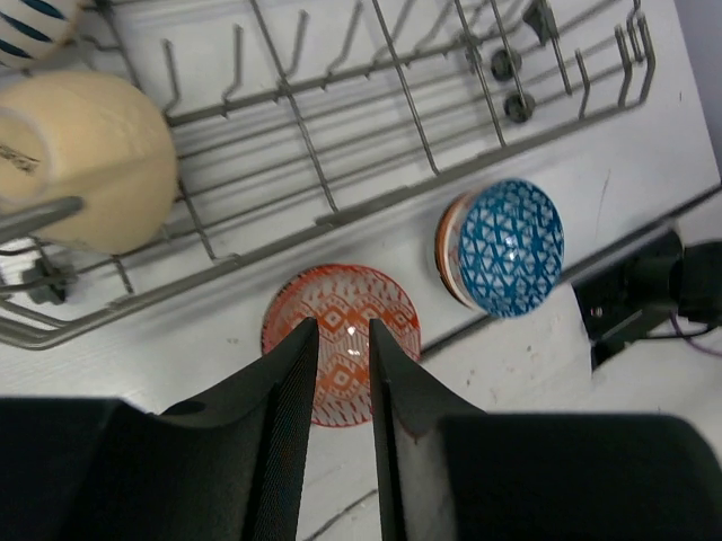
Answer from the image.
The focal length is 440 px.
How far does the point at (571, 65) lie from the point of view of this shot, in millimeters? 523 mm
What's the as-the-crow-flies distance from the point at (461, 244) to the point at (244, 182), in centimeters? 18.8 cm
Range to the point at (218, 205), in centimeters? 36.6 cm
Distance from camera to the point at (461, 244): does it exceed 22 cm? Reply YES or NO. YES
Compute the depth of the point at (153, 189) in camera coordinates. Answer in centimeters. 26.5 cm
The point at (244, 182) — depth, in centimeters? 37.2 cm
